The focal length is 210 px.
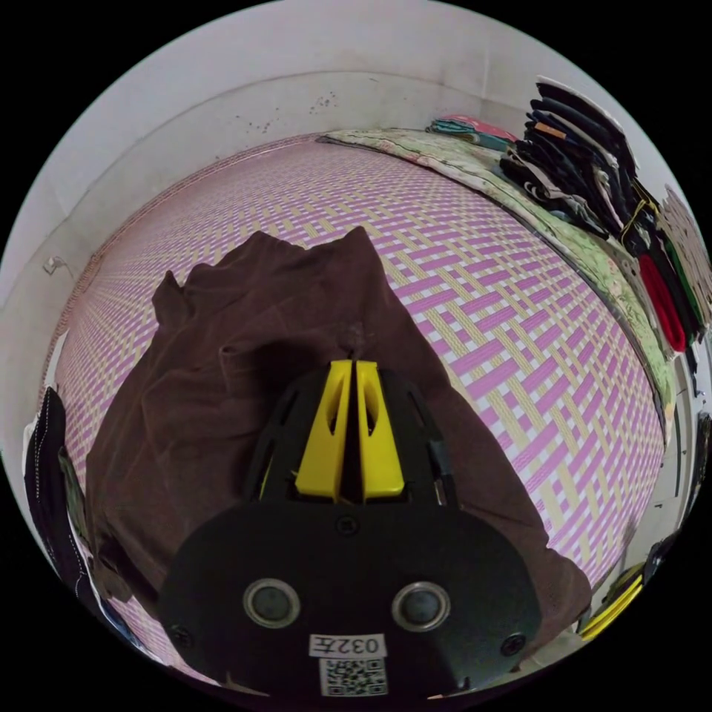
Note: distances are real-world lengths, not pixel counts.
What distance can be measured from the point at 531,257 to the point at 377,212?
0.285m

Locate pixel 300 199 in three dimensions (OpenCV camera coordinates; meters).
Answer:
(-0.129, -0.357, 0.362)

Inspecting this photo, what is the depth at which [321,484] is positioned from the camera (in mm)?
60

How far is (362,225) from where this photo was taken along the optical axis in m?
0.289

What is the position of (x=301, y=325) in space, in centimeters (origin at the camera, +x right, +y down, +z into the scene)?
(-5.6, -3.7, 19.5)

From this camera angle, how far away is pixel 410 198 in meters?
0.340

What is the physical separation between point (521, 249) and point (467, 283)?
0.630 feet

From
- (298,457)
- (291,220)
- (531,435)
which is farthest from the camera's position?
(291,220)

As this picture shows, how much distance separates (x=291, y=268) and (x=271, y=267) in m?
0.030

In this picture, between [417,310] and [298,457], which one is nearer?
[298,457]

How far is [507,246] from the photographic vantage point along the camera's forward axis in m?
0.269

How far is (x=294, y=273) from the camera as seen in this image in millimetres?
226

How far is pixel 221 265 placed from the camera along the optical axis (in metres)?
0.259

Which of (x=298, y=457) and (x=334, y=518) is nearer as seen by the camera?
(x=334, y=518)

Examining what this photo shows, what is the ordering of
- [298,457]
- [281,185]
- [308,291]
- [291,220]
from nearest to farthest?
[298,457] → [308,291] → [291,220] → [281,185]

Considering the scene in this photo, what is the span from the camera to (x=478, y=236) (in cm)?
27.6

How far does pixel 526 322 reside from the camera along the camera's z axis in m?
0.199

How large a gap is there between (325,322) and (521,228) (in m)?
0.471

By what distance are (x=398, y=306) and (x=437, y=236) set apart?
17.1cm

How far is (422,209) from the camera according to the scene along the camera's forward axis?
0.315 meters

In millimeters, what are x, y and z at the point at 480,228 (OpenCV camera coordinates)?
(217, -241, 290)
